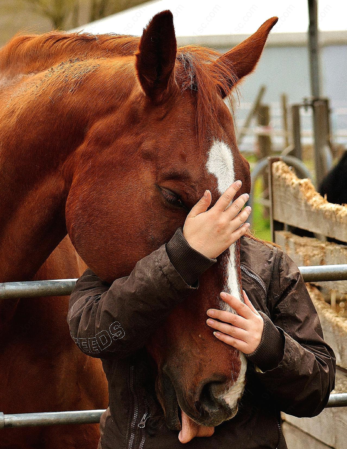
Is the jacket sleeve at column 294, row 347 small enough across to fit a 0.3 metres opening?
yes
Please, the length of the ribbed cuff at column 268, row 347? Use a full sentence.
Physically, the ribbed cuff at column 268, row 347 is about 0.09 metres in length.
